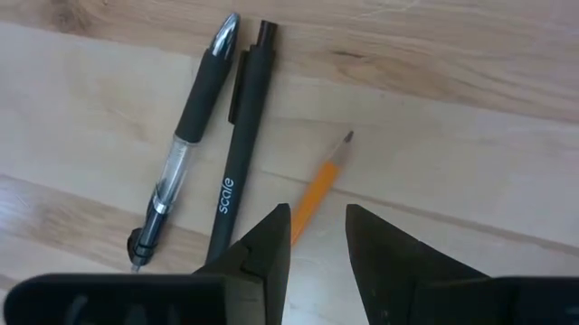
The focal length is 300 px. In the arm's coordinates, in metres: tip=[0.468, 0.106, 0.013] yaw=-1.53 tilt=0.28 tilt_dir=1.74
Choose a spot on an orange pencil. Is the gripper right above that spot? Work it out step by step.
Orange pencil: at (319, 190)
Spot straight below the gripper: (326, 192)
Error right in the picture: about -0.003 m
Error up in the picture: about 0.001 m
Picture right, in the arm's axes = (cos(yaw), sin(yaw)) = (cos(-1.53), sin(-1.53)) = (0.041, -0.999)
Picture up, in the arm's axes = (-sin(yaw), cos(yaw)) = (0.999, 0.041)
Move = error right * picture right + error up * picture up = -0.003 * (0.041, -0.999) + 0.001 * (0.999, 0.041) = (0.001, 0.003) m
Target = tip + move = (0.468, 0.106) + (0.001, 0.003) = (0.469, 0.109) m
Distance to move = sqrt(0.001^2 + 0.003^2) = 0.003 m
Lined up (within 0.02 m)? 0.003 < 0.02, so yes
